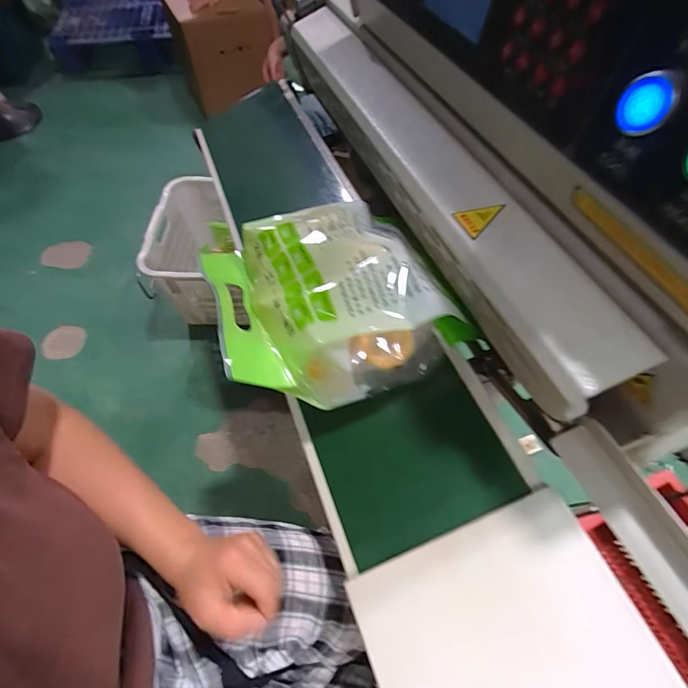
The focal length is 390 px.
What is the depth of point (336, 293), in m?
0.370
